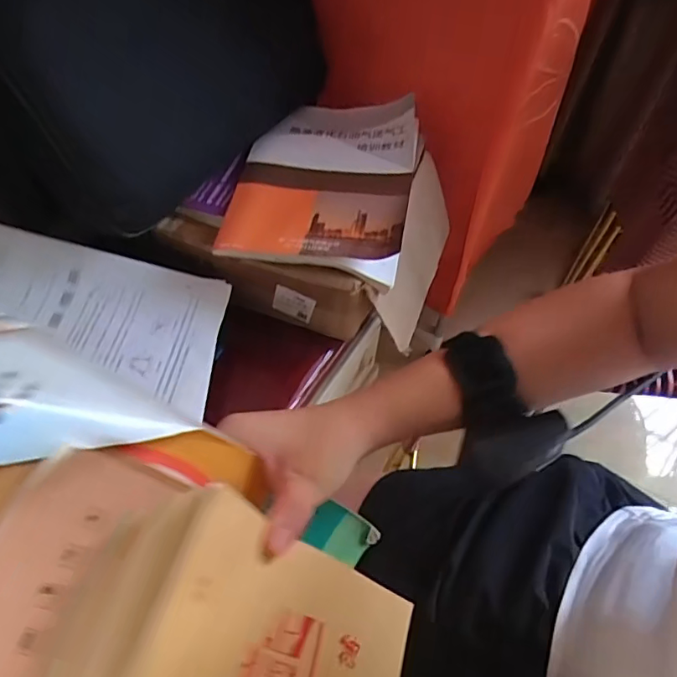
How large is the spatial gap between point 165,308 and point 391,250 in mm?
267

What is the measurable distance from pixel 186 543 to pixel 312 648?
0.335ft

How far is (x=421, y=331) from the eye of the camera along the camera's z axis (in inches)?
44.23

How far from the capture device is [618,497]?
424mm

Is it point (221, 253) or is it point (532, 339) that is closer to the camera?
point (532, 339)

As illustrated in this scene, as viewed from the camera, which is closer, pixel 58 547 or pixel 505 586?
pixel 58 547

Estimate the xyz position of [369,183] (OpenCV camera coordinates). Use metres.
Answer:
(0.040, -0.195, 0.660)

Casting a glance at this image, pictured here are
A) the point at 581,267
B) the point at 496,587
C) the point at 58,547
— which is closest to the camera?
the point at 58,547

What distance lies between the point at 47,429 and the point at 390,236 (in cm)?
43.2

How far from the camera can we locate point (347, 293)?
0.589 metres

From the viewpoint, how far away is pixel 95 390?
21.8 cm

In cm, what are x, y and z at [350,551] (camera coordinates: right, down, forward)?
(0.9, 15.4, 37.7)

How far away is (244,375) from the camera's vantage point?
31.14 inches

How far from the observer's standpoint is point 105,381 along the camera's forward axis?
0.221m

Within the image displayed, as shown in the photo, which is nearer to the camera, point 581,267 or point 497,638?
point 497,638

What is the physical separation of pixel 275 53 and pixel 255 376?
454mm

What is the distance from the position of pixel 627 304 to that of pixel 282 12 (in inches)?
22.95

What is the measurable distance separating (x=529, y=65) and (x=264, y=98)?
1.173ft

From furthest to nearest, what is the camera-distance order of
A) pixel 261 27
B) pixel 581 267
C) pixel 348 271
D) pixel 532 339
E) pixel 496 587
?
pixel 581 267 → pixel 261 27 → pixel 348 271 → pixel 496 587 → pixel 532 339

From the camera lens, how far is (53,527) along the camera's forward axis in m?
0.212

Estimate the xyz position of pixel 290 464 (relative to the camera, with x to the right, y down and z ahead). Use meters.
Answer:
(-0.026, 0.068, 0.282)

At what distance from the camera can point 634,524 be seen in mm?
394

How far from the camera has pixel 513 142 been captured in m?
0.903
